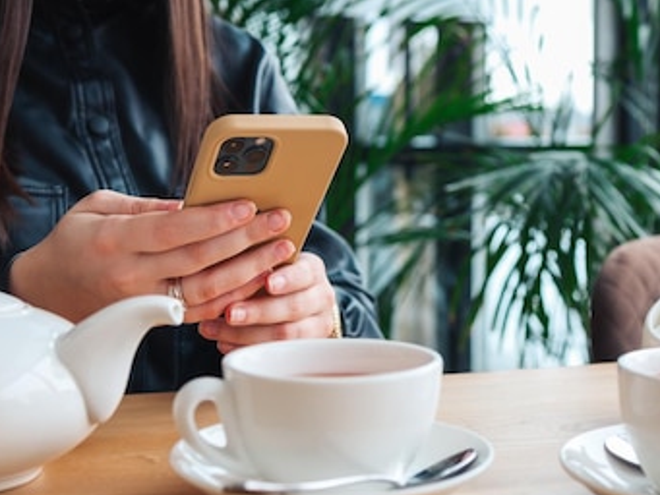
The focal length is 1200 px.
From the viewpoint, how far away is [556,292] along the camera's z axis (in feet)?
7.58

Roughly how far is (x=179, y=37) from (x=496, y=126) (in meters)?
1.82

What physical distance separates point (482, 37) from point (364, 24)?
11.5 inches

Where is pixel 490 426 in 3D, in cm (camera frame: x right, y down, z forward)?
(12, 13, 87)

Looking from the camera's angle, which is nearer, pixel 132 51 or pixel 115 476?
pixel 115 476

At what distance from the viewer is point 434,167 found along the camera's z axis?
2.80m

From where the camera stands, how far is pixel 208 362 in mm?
1305

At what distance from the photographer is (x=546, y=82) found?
2.87m

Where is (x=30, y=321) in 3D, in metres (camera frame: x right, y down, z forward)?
(-0.17, 0.04, 0.70)

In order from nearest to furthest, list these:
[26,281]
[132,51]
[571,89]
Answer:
[26,281]
[132,51]
[571,89]

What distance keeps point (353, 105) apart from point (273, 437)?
6.19 feet

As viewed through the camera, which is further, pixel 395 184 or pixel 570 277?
pixel 395 184

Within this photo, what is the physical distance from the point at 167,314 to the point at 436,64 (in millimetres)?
2061

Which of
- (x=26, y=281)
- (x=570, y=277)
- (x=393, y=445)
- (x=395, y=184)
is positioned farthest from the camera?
(x=395, y=184)

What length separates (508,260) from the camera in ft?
8.73

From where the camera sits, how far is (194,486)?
2.16 feet

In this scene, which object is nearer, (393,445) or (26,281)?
(393,445)

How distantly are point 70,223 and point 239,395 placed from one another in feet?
1.19

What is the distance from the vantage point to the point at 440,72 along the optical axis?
2818 mm

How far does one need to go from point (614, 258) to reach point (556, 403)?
558mm

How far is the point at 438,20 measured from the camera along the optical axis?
2354mm

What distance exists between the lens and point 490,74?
259 cm

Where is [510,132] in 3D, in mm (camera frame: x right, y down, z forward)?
(466, -298, 3110)
